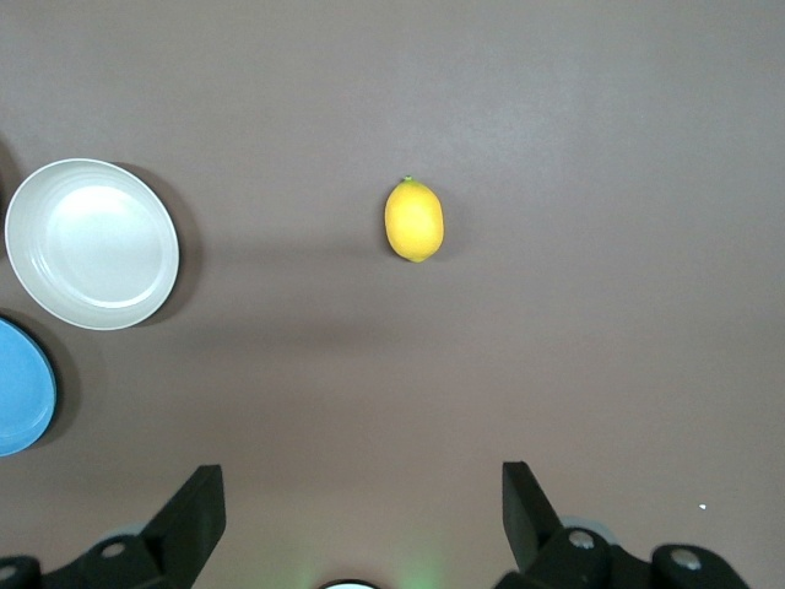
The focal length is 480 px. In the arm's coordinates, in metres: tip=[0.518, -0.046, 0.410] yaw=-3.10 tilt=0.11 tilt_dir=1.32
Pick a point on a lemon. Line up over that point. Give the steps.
Lemon: pixel (412, 211)
Going straight down, the gripper lands at: (394, 268)
Offset right in the picture ≈ 0.021 m
Offset up in the picture ≈ 0.070 m
Picture right, in the arm's axes = (cos(yaw), sin(yaw)) = (cos(-3.10), sin(-3.10)) = (-0.999, -0.042)
Picture up, in the arm's axes = (-sin(yaw), cos(yaw)) = (0.042, -0.999)
Move = offset right × picture right + offset up × picture up = 0.021 × (-0.999, -0.042) + 0.070 × (0.042, -0.999) = (-0.018, -0.071) m
Target = tip + move = (0.518, -0.046) + (-0.018, -0.071) = (0.500, -0.117) m
Distance to move = √((-0.018)² + (-0.071)²) = 0.073 m
Lined up before moving (within 0.02 m)? 0.073 ≥ 0.02, so no
